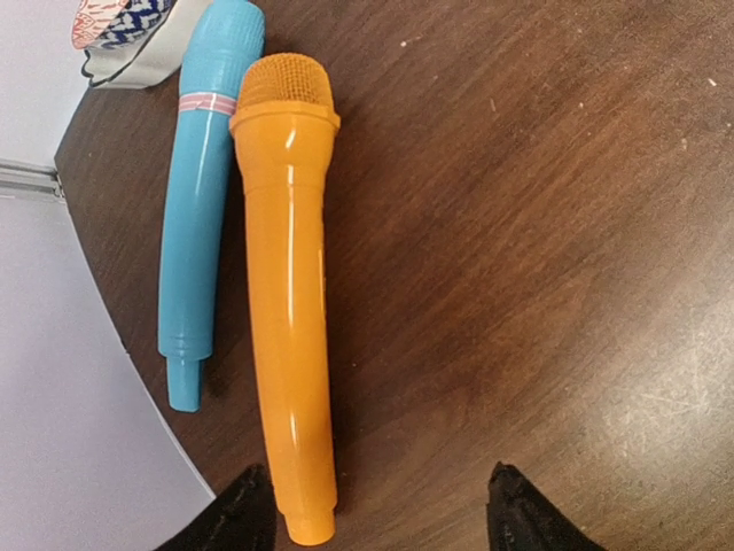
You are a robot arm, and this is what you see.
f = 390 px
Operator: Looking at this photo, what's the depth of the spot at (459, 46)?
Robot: 0.157 m
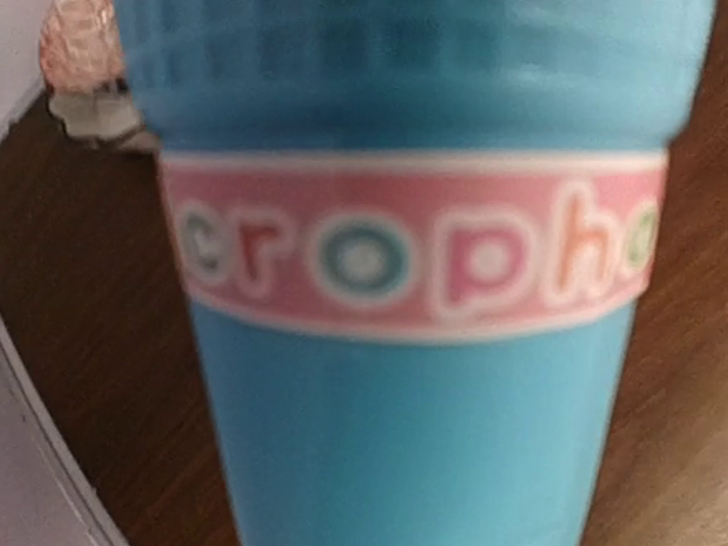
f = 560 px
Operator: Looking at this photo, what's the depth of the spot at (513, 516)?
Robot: 0.042 m
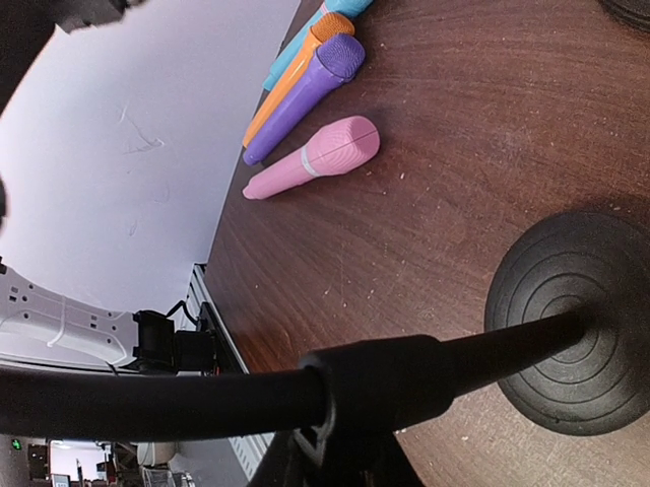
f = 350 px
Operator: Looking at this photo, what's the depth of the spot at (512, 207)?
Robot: 0.188 m
